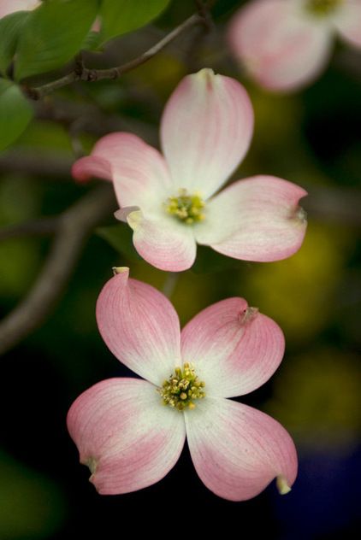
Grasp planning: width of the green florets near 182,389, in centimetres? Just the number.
1.3
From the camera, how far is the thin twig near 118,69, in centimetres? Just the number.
35.9
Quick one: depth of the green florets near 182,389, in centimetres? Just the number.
36.6
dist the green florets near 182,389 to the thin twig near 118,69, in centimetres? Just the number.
10.2
